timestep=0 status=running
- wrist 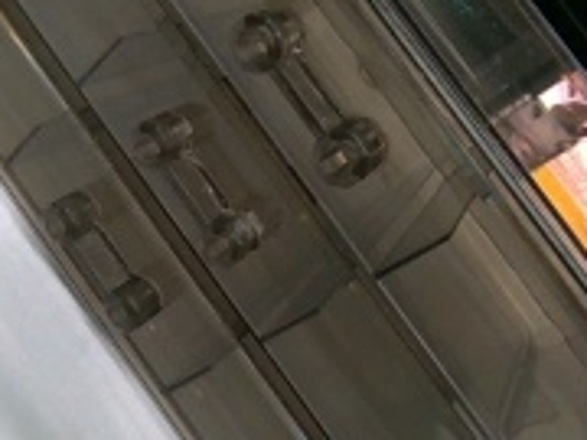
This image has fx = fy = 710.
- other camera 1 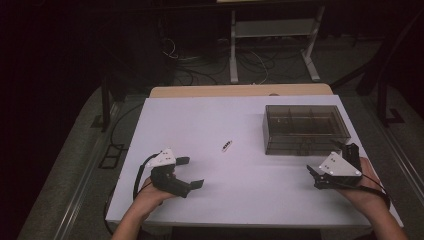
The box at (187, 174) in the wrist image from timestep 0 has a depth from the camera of 148 mm.
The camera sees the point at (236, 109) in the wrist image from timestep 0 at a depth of 143 mm.
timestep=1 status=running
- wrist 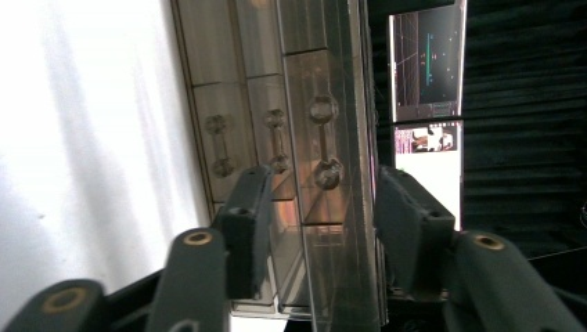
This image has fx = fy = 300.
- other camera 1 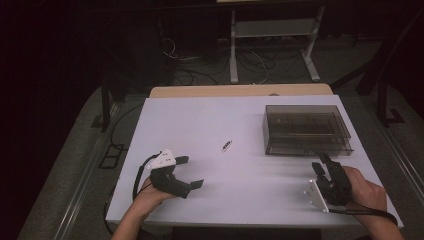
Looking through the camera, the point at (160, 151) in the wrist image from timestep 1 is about 151 mm away.
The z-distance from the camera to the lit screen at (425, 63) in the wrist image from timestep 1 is 1552 mm.
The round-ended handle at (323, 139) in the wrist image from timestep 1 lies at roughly 139 mm from the camera.
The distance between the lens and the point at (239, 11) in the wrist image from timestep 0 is 137 mm.
